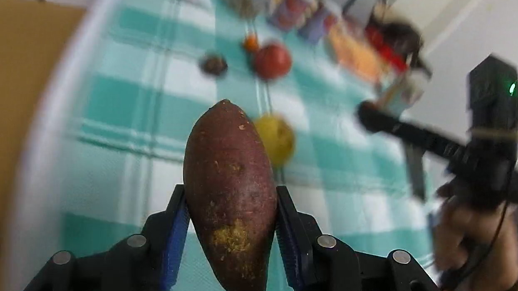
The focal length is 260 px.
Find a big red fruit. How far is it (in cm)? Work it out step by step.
Location: (273, 62)
Edge pixels: (254, 70), (289, 53)
Size in pixels = √((289 − 254)² + (70 − 53)²) = 39 px
True size ≈ 6.5 cm
Depth = focal length × true size ÷ size in pixels = 260 × 6.5 ÷ 39 = 43.3 cm
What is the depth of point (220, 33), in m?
0.465
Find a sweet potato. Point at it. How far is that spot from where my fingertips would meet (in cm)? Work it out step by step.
Where the fingertips would meet: pixel (229, 193), depth ≈ 13.1 cm
Sweet potato: pixel (229, 184), depth ≈ 9.1 cm
Forward = object depth − fingertip depth = 9.1 − 13.1 = -4.0 cm
Right of the fingertips ≈ 0.0 cm
Down from the fingertips ≈ -1.4 cm
Straight-line distance = √(forward² + right² + down²) = √((-4.0)² + 0.0² + (-1.4)²) = 4.2 cm
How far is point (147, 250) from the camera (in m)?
0.071
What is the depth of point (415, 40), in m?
1.196
